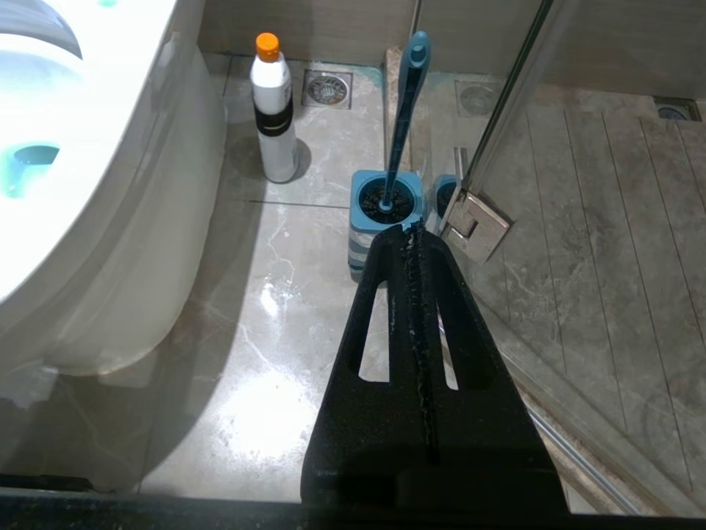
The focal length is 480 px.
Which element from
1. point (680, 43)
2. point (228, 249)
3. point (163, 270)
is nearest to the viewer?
point (680, 43)

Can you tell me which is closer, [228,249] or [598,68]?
[598,68]

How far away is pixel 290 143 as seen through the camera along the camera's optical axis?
770mm

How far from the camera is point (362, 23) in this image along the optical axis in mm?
896

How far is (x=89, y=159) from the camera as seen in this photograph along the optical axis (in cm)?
37.5

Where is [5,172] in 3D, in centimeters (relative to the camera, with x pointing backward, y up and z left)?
(-57.2, 11.2, 42.1)

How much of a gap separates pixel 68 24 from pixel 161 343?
43.6 centimetres

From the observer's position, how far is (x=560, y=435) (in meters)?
0.651

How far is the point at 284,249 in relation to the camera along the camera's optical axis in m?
0.788

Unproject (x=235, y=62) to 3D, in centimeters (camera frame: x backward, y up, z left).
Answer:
(-95.4, 40.7, 23.7)

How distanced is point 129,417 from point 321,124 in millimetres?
597

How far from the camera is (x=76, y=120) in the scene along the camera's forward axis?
389 mm

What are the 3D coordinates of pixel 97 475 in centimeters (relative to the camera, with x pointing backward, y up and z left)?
(-63.6, -28.6, 34.6)

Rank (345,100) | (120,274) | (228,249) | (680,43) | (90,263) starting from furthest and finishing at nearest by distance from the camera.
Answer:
1. (345,100)
2. (228,249)
3. (120,274)
4. (90,263)
5. (680,43)

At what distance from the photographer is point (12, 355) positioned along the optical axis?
0.385m

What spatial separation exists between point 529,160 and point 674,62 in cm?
11.9

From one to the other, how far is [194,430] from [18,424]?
0.246 m

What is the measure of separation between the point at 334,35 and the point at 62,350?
2.430ft

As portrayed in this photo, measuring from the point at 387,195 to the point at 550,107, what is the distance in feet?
1.024

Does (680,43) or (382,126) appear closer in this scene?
(680,43)

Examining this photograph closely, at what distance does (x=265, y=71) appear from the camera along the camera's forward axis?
649mm

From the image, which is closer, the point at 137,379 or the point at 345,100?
the point at 137,379

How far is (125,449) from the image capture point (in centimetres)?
65.2
